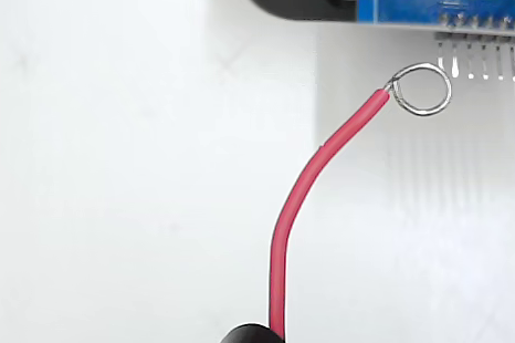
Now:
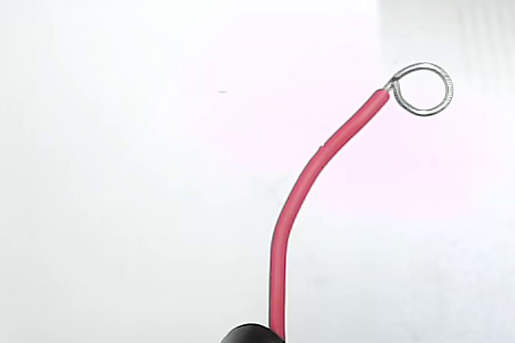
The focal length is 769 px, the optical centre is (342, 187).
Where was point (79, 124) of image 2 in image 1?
[51, 256]
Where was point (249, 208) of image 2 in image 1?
[196, 338]
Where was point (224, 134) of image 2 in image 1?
[174, 270]
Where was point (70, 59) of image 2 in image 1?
[39, 191]
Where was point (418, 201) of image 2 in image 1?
[338, 332]
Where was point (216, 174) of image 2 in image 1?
[168, 307]
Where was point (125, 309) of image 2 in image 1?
out of view
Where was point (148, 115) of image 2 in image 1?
[109, 250]
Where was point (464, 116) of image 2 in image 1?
[382, 251]
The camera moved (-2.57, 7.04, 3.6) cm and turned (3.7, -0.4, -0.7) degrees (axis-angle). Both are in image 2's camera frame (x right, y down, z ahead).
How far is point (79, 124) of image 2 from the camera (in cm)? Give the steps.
Same point in image 1: (51, 256)
Lens distortion: too large to triangulate
Depth by eye ≈ 26.3 cm
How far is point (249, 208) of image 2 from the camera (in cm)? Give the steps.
Same point in image 1: (196, 338)
Lens distortion: too large to triangulate
Depth by eye ≈ 25.0 cm
